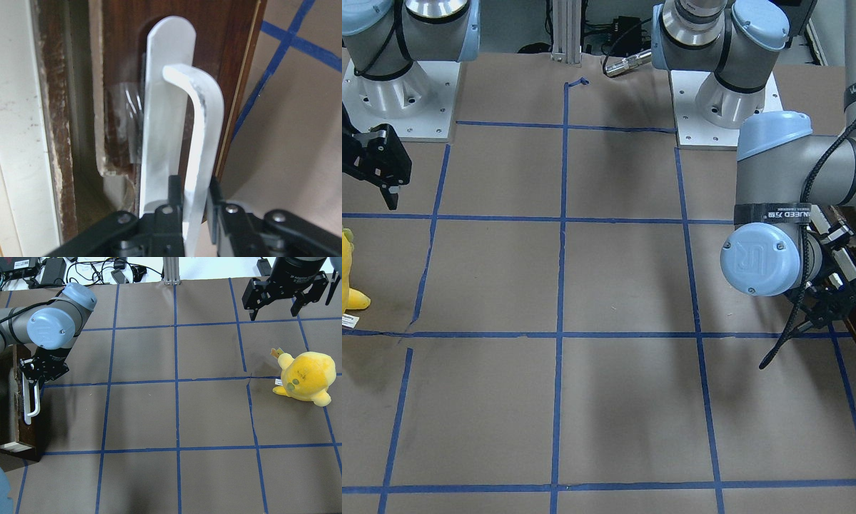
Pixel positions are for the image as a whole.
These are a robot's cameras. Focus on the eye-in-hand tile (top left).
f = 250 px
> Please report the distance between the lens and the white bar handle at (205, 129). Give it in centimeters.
11.5 centimeters.
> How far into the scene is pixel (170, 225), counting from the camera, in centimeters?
9.7 centimeters.
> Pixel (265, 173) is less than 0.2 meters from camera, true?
No.
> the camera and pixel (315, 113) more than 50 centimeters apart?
No.
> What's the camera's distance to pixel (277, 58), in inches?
9.6 inches.
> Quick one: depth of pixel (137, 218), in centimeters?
11.2 centimeters.
